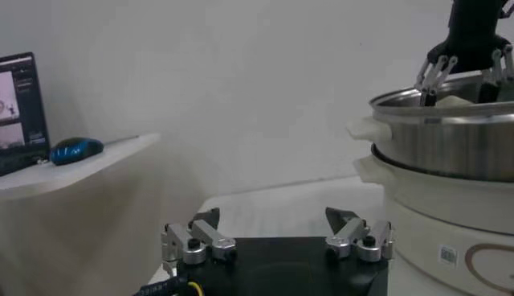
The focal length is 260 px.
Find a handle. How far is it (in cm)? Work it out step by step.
Location: (368, 129)
Edge pixels: (347, 129), (390, 129)
Size in pixels = 390 - 347 = 43 px
True size ≈ 5.6 cm
Depth = focal length · true size / size in pixels = 260 · 5.6 / 43 = 33.9 cm
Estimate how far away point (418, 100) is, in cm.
44.6
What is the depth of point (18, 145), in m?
0.650
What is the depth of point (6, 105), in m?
0.653
